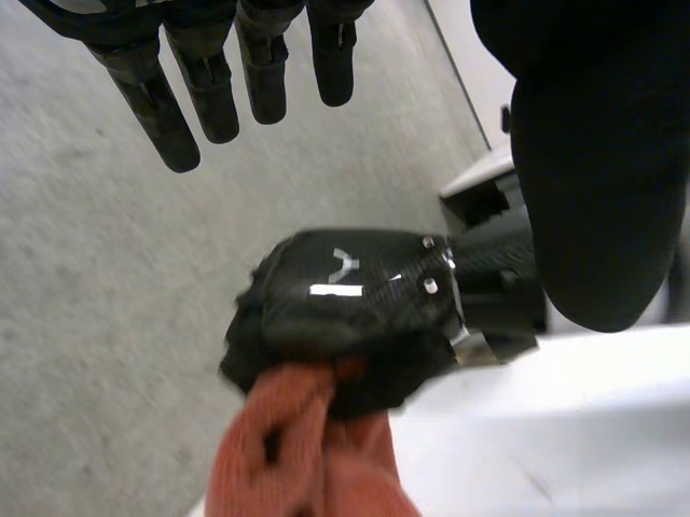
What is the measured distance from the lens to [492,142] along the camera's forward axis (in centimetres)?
259.6

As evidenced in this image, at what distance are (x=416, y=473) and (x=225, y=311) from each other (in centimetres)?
46.3

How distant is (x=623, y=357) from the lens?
492mm

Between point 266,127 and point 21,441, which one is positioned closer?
point 21,441

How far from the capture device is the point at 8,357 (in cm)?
52.2

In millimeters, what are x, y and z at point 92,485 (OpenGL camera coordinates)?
(-334, -294, -551)

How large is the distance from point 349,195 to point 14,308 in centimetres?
86.5

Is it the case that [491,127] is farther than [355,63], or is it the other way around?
[491,127]

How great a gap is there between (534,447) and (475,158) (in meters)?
2.18

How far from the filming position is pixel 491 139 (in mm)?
2592

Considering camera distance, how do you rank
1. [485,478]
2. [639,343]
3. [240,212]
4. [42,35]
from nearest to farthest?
[485,478] → [639,343] → [42,35] → [240,212]

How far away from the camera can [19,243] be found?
566 mm

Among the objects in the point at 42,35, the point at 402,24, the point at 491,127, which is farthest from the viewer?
the point at 491,127

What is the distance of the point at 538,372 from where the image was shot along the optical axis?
0.54 meters

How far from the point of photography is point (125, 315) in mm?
647

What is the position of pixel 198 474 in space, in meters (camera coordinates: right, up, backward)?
(-0.232, -0.336, -0.663)

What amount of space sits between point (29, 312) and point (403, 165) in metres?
1.30

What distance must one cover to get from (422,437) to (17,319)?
53.9 centimetres

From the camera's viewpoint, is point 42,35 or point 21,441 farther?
point 42,35

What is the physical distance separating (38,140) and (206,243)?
0.30m

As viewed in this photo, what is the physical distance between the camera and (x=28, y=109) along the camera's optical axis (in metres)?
0.62

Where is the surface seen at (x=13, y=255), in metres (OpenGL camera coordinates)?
(-0.442, 0.008, -0.557)

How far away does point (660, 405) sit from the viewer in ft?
1.32
